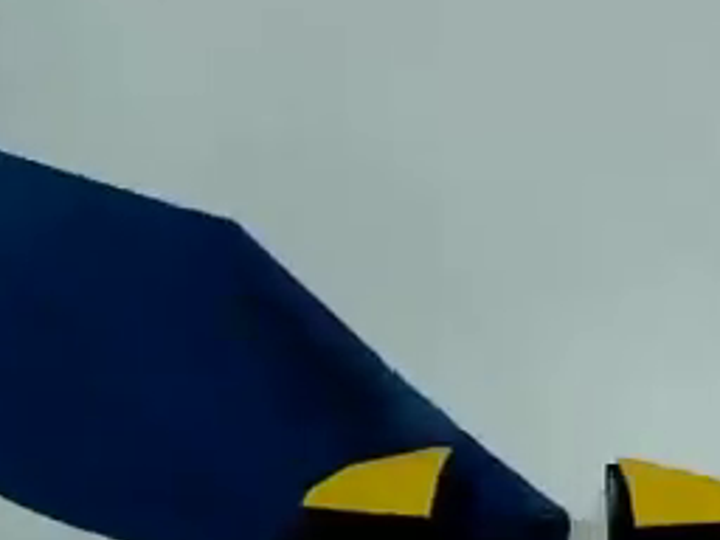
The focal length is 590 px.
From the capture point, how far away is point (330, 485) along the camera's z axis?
0.101m

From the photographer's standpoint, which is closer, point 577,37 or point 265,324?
point 265,324

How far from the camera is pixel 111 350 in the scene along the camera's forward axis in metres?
0.161

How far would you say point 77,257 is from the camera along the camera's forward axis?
0.592 ft

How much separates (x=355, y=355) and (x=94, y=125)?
0.155 m

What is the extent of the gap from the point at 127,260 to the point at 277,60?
106 mm

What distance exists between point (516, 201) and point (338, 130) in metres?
0.068

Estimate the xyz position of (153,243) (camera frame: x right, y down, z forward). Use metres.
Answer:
(-0.066, -0.007, 0.180)

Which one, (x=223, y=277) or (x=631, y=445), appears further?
(x=223, y=277)

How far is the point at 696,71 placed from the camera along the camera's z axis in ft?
0.672

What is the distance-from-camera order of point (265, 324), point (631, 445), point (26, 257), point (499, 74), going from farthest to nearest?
1. point (499, 74)
2. point (26, 257)
3. point (265, 324)
4. point (631, 445)

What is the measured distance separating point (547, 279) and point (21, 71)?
269mm

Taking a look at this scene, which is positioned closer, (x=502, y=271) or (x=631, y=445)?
(x=631, y=445)

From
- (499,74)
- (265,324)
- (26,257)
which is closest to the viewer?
(265,324)

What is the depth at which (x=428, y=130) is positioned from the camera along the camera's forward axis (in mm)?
201

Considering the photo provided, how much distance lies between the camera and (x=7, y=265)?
181 mm

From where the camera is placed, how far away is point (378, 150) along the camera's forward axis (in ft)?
0.652

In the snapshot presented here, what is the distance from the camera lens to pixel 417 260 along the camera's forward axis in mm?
174

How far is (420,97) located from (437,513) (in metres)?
0.159

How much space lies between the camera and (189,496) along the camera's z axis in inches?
5.46

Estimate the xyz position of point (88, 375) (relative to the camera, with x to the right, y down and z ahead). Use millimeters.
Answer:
(-80, 32, 159)

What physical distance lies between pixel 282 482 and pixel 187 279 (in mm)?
65

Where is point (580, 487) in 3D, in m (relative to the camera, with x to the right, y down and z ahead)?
(0.051, 0.055, 0.132)
